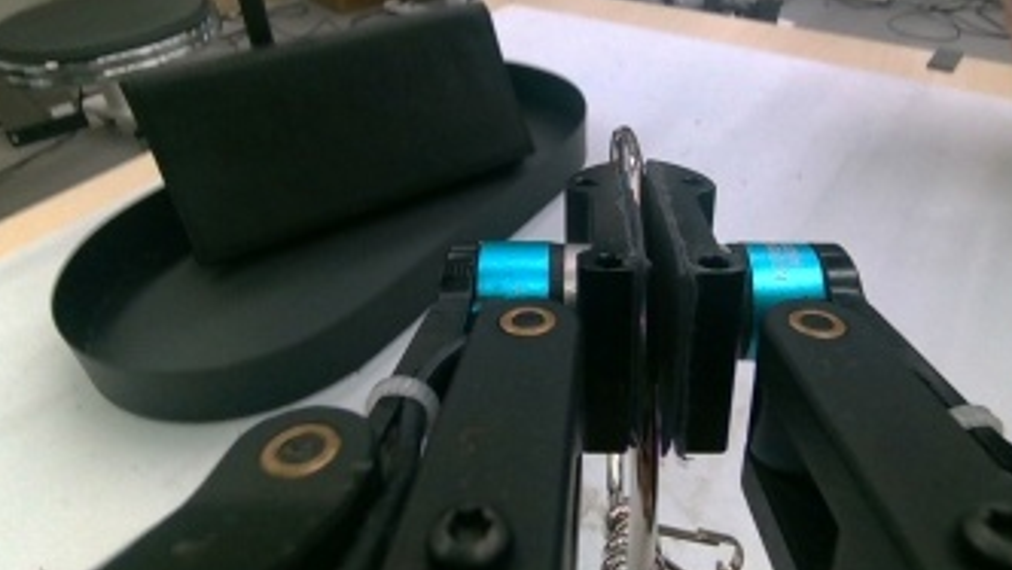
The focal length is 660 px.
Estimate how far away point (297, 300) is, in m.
0.307
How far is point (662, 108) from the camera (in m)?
0.458
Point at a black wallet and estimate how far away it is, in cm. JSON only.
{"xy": [309, 129], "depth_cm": 33.7}
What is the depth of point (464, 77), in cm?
37.5
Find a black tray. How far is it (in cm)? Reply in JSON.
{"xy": [202, 342], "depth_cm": 28.5}
